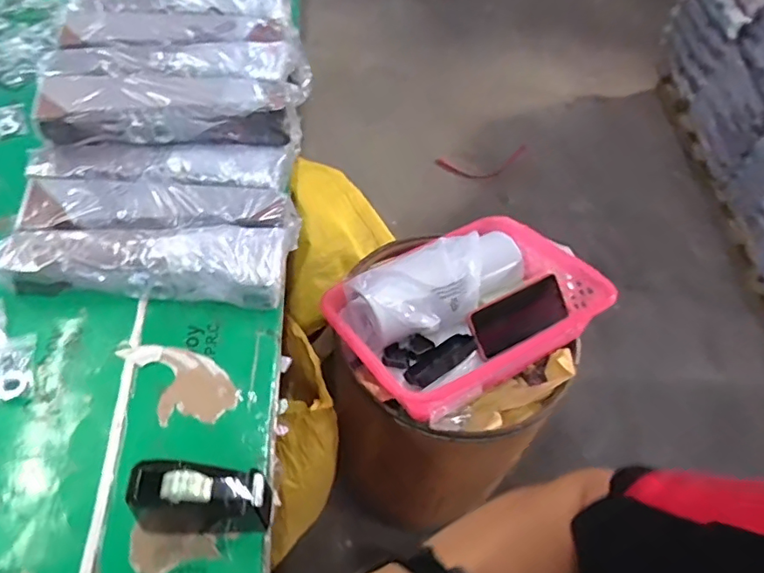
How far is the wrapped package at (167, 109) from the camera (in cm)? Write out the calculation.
Edges: (34, 104), (299, 104)
Real size ≈ 33.3 cm
Size in pixels = 299 - 34 = 265 px
Focal length ≈ 550 px
Distance = focal length × real size / size in pixels = 550 × 33.3 / 265 = 69.1 cm
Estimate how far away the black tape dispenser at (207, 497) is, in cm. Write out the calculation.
Edges: (125, 496), (272, 499)
Real size ≈ 12.8 cm
Size in pixels = √((272 - 125)² + (499 - 496)²) = 147 px
Distance = focal length × real size / size in pixels = 550 × 12.8 / 147 = 47.9 cm
